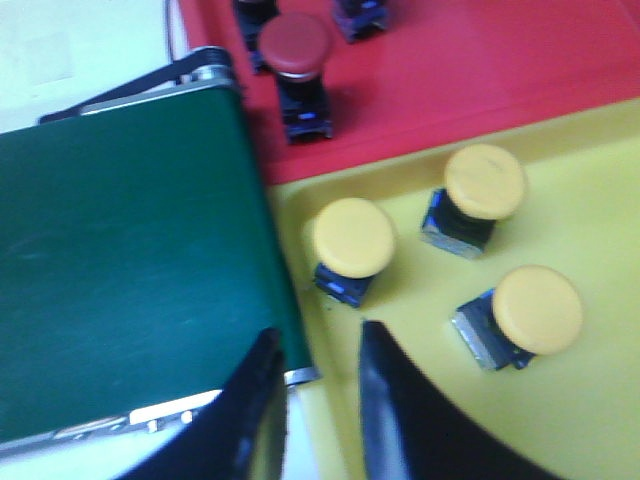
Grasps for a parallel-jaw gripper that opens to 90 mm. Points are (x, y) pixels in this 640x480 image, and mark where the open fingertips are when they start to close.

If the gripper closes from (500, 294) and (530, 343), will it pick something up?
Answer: No

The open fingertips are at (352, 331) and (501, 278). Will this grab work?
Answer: No

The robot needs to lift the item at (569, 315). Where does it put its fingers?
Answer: [[484, 262], [548, 379]]

